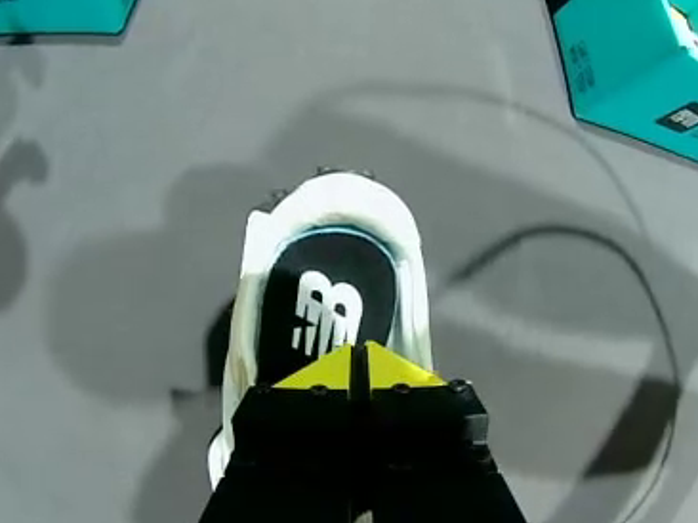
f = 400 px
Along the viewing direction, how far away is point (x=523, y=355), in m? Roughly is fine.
Approx. 0.28 m
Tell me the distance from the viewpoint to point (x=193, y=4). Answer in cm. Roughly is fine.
Approx. 25 cm
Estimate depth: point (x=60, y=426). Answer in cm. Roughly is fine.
Approx. 21 cm
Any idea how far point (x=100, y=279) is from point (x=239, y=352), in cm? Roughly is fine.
Approx. 14 cm
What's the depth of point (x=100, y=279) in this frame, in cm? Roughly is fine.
Approx. 23 cm
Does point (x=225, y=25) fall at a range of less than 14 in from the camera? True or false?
True
